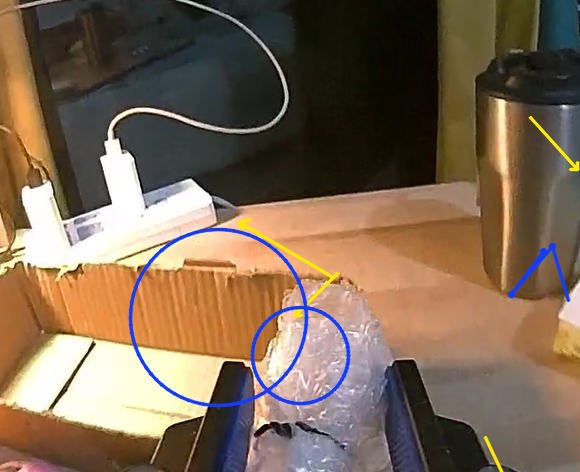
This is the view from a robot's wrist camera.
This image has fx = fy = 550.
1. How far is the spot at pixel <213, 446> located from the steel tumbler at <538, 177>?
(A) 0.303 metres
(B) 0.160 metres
A
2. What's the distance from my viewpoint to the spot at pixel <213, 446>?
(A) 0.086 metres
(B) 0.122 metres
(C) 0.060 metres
A
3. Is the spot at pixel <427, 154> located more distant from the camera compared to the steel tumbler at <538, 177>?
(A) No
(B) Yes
B
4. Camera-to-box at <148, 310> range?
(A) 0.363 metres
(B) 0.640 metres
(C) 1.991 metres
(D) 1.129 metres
A
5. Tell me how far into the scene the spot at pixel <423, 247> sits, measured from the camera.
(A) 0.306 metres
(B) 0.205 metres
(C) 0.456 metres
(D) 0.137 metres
C
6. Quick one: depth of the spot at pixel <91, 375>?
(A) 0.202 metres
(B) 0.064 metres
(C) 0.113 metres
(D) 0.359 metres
D
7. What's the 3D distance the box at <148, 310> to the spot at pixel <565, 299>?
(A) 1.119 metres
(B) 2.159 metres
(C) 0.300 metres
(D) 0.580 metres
C
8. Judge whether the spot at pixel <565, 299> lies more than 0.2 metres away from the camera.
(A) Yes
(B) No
A
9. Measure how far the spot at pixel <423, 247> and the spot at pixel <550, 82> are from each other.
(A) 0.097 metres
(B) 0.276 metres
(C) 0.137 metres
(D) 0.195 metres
D
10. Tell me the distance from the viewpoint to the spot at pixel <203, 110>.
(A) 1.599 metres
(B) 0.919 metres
B
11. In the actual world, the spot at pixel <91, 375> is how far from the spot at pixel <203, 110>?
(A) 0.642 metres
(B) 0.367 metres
A
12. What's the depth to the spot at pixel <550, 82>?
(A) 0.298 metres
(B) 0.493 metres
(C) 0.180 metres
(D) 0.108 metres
A
